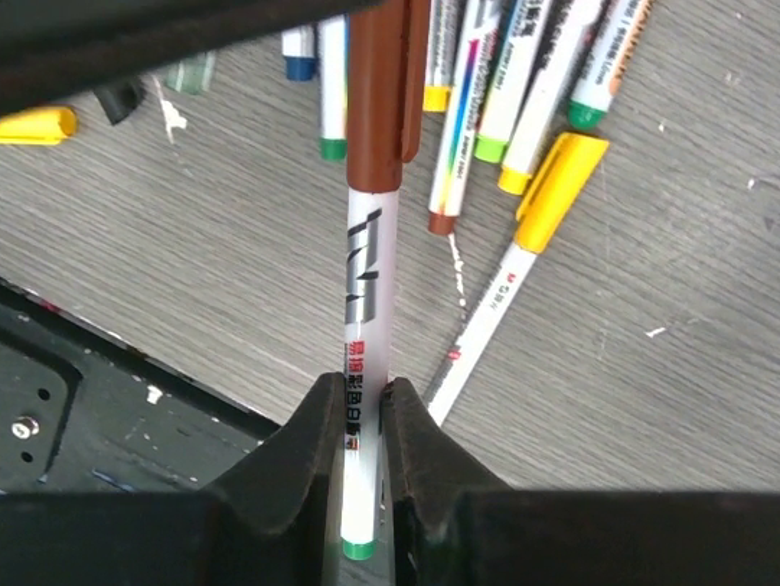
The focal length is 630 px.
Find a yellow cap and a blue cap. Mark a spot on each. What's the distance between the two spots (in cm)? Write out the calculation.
Yellow cap: at (574, 155), depth ≈ 19.6 cm
Blue cap: at (299, 67), depth ≈ 20.0 cm
Difference in the image plane ≈ 9.2 cm
Depth difference = 20.0 - 19.6 = 0.4 cm
Straight-line distance = √(difference in the image plane² + depth difference²) = √(9.2² + 0.4²) = 9.2 cm
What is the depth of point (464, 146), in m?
0.200
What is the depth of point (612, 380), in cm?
23.5
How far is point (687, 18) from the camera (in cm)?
18.4
